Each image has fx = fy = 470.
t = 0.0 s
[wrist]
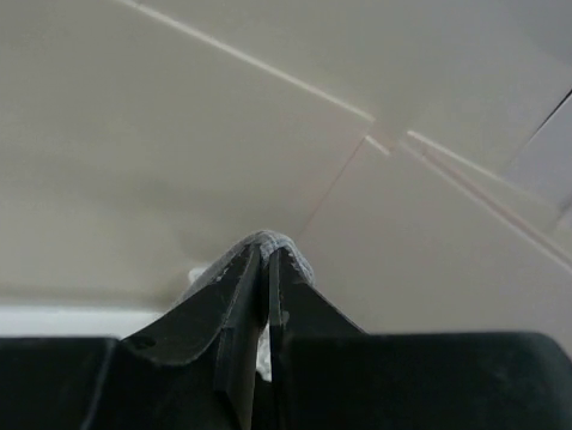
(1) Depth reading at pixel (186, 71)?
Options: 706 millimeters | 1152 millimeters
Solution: 706 millimeters
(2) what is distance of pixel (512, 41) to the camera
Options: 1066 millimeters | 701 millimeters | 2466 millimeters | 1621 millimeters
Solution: 1066 millimeters
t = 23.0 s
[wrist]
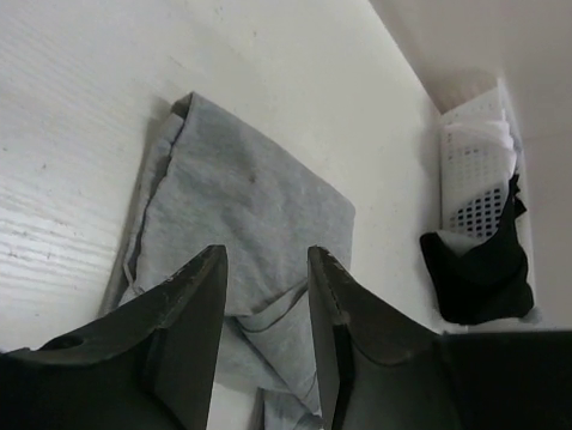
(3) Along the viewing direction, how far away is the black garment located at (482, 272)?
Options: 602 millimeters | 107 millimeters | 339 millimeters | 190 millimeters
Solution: 602 millimeters
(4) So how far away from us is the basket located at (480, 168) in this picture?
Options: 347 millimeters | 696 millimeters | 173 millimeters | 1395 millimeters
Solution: 696 millimeters
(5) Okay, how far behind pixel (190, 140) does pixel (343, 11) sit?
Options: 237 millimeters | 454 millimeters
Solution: 237 millimeters
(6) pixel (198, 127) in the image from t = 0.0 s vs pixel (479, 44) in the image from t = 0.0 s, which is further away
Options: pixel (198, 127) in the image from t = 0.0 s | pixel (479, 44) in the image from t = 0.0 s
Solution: pixel (479, 44) in the image from t = 0.0 s
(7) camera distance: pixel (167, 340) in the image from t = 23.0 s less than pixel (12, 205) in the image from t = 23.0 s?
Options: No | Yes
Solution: Yes
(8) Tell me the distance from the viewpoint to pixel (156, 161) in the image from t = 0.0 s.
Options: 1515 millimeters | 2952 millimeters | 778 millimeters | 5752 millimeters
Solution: 778 millimeters
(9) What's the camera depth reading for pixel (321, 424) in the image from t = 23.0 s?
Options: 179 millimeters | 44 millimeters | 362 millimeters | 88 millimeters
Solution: 362 millimeters
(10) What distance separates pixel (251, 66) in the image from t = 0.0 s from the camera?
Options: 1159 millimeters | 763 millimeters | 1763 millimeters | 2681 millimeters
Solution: 763 millimeters
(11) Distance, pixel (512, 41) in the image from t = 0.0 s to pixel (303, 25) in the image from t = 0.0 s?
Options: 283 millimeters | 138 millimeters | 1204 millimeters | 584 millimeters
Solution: 584 millimeters
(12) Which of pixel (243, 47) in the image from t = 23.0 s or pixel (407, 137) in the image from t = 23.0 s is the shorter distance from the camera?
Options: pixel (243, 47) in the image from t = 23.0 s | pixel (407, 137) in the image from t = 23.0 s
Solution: pixel (243, 47) in the image from t = 23.0 s
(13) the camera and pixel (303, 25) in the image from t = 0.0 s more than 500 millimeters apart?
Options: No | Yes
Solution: Yes
